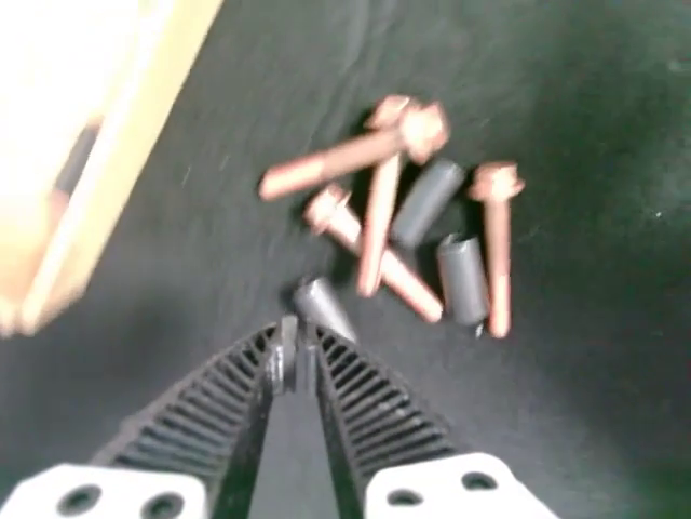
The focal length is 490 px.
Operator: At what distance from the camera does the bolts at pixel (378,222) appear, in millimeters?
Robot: ~190 millimeters
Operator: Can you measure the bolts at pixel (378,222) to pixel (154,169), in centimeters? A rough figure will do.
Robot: ~9 centimeters
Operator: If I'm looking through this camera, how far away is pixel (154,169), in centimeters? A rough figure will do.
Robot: ~20 centimeters
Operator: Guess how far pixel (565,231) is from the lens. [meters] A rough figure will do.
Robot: ~0.19 meters
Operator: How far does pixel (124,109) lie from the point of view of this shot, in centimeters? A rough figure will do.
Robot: ~15 centimeters
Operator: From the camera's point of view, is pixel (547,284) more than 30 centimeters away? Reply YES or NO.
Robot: NO
